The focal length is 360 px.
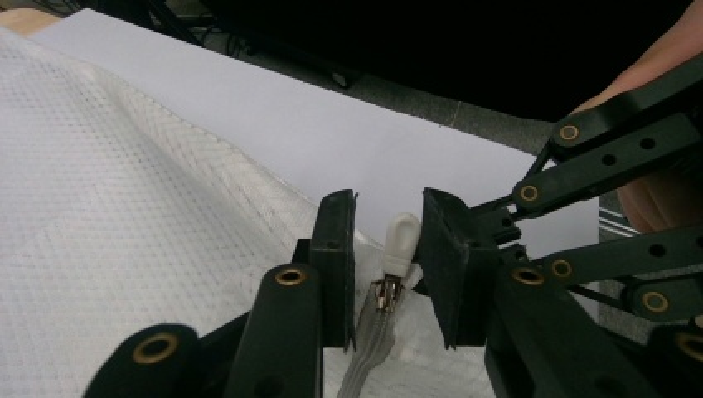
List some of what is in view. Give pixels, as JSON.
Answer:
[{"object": "metal slider", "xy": [382, 294]}]

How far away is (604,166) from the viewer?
0.343 feet

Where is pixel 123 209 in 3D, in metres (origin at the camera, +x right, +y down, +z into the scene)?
(-0.143, 0.007, 0.224)

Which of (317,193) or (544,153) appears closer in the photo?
(544,153)

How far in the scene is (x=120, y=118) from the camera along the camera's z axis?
0.880 feet

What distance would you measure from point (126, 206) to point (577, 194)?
0.241 meters

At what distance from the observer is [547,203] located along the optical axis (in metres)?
0.110

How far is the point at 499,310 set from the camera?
0.213ft

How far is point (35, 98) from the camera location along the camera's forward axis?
27.2 cm

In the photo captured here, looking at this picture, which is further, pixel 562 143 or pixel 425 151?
pixel 425 151

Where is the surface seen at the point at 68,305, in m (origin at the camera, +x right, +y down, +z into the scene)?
(-0.149, 0.056, 0.188)

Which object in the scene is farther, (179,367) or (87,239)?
(87,239)

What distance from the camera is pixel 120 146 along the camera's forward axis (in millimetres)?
252

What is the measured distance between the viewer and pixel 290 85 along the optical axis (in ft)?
1.017

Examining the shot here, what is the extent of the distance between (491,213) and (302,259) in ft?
0.213

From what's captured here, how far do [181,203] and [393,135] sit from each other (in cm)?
16.1

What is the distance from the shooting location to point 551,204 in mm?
111
